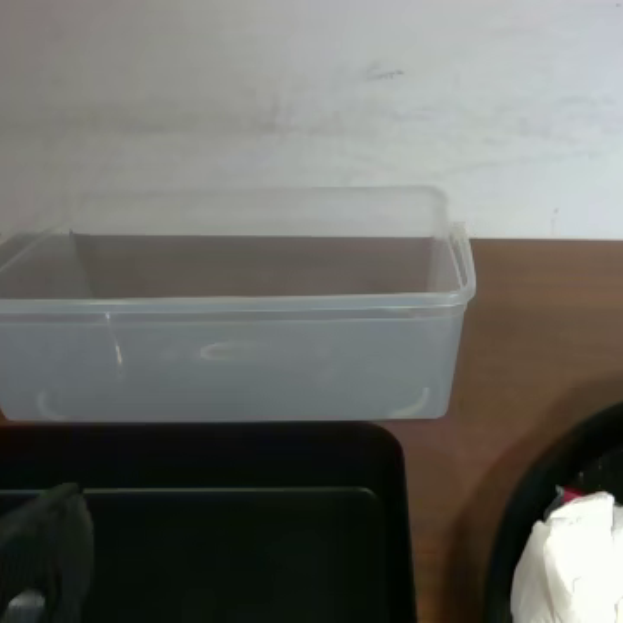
[request] Say whether the black tray at pixel (250,513) is less than 4 inches from the pincer tips.
[reply] nope
